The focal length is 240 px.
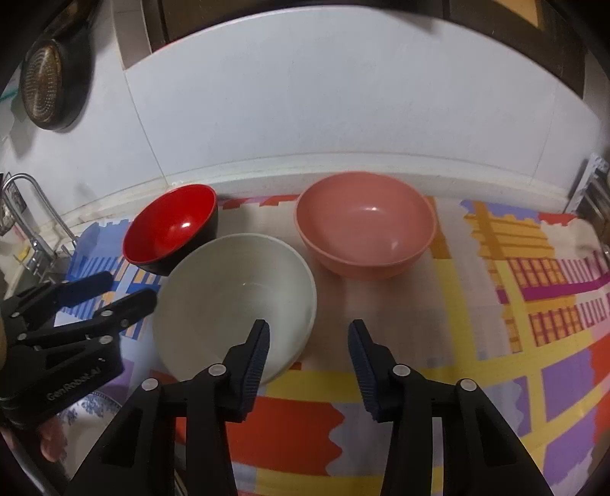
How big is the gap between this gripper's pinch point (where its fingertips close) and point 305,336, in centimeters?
1.2

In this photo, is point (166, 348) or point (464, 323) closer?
point (166, 348)

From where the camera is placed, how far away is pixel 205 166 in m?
0.280

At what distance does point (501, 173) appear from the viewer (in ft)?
0.782

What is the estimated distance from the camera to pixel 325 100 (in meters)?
0.210

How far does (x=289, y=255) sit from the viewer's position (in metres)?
0.178

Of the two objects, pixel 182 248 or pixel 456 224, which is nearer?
pixel 182 248

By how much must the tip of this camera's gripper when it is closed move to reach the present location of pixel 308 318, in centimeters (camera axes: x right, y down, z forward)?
(-0.1, -0.1, 1.9)

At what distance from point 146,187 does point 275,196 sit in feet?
0.727

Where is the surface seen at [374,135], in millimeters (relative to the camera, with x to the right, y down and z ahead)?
(77, -149, 239)

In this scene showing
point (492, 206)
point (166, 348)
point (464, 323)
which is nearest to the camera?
point (166, 348)

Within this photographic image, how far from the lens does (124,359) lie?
0.180m

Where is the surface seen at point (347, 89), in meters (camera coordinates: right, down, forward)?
(0.042, -0.184, 0.198)

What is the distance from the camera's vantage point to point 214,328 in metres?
0.200

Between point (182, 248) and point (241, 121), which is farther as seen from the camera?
point (241, 121)

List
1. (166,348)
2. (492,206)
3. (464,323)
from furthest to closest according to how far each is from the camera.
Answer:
1. (492,206)
2. (464,323)
3. (166,348)

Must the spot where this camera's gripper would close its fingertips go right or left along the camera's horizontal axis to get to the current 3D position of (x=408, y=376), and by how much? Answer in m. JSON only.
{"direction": "right", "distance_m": 0.034}

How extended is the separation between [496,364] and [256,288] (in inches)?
9.34

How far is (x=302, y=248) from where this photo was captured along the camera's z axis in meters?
0.246

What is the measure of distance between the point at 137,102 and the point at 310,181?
0.265 metres

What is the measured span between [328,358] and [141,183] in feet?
1.226

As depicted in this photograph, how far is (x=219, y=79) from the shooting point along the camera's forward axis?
0.611 ft

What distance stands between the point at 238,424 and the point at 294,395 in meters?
0.052

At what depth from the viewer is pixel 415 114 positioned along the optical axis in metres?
0.209

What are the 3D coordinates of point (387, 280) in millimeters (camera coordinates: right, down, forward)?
(75, 17, 216)

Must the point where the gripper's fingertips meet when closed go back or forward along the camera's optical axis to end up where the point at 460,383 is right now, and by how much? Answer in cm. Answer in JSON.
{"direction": "back", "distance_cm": 6.6}

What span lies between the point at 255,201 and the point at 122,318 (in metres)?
0.223
